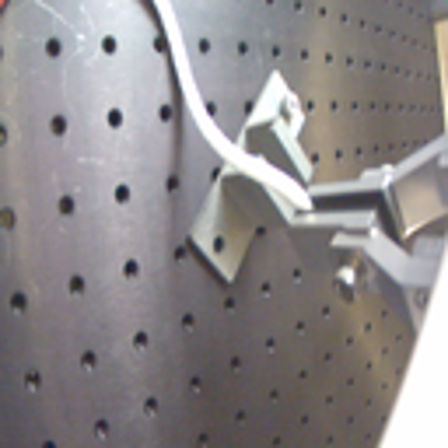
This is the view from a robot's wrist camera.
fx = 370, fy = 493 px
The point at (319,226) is 6.8 cm above the table.
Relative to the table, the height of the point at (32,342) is 0.0 cm.
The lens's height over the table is 14.9 cm.
